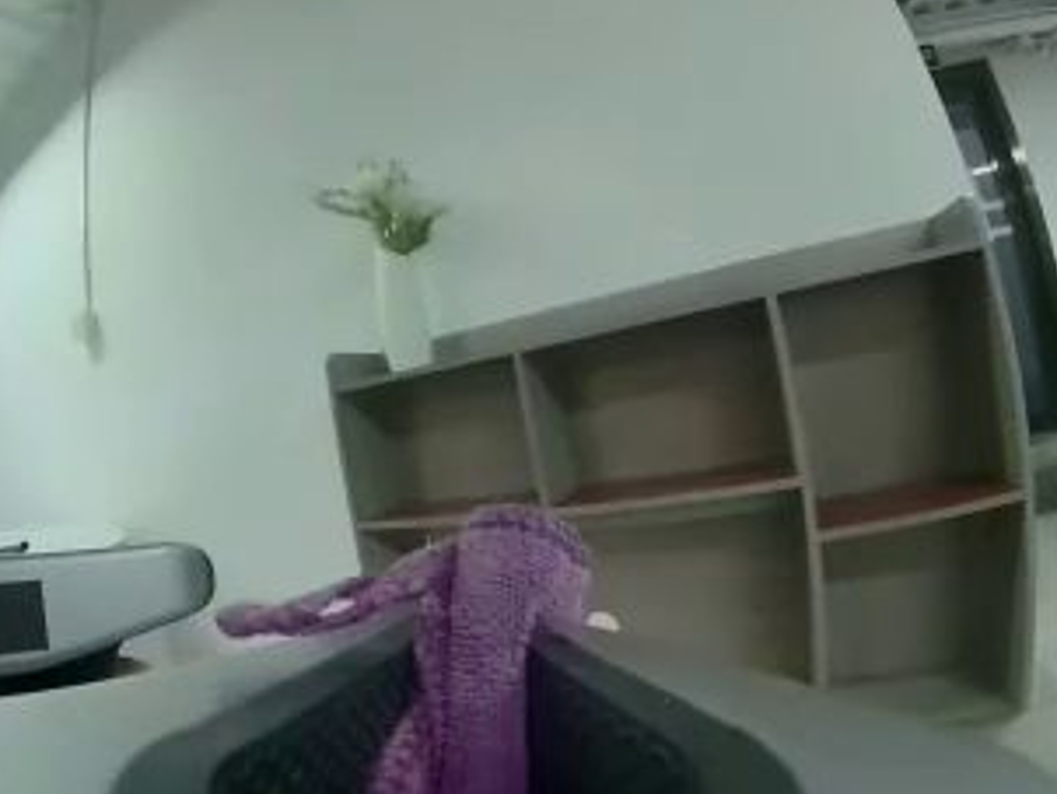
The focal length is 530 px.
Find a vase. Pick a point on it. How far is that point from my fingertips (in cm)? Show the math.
Where the fingertips would meet: pixel (440, 601), depth ≈ 10.7 cm
Vase: pixel (404, 320), depth ≈ 75.4 cm
Ahead = object depth − fingertip depth = 75.4 − 10.7 = 64.7 cm
Right of the fingertips ≈ -9.2 cm
Down from the fingertips ≈ -10.1 cm
Total distance = √(ahead² + right² + down²) = √(64.7² + (-9.2)² + (-10.1)²) = 66.1 cm
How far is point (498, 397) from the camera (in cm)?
81.1
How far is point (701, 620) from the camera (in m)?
0.676
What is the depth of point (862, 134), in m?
0.595
